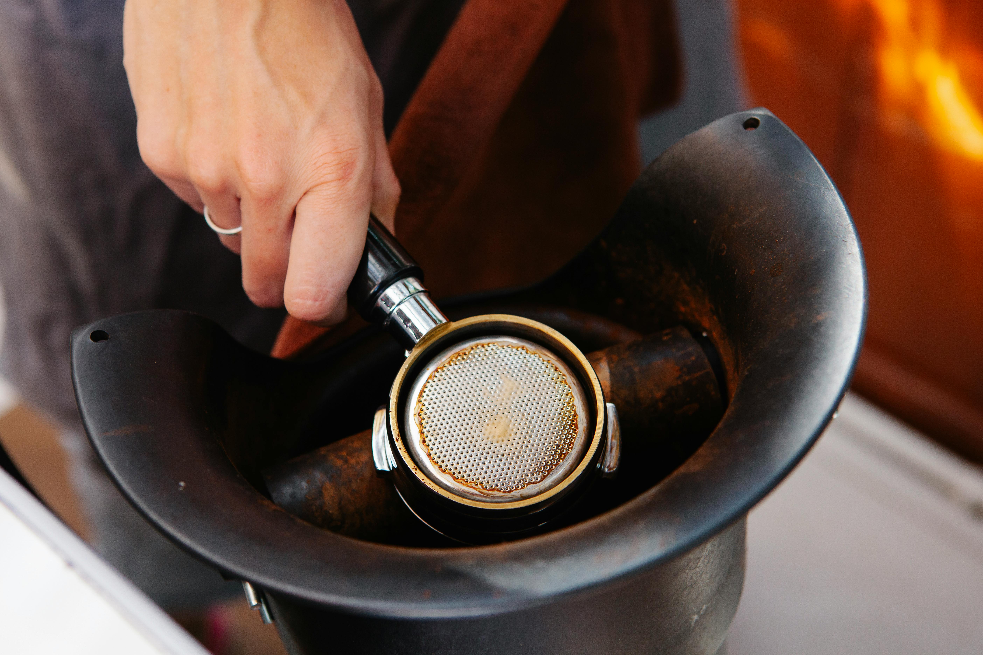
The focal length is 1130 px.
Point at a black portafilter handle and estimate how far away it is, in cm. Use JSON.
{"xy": [392, 289], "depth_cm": 39.5}
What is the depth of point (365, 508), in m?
0.387
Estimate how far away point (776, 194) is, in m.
0.368
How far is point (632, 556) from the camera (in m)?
0.287
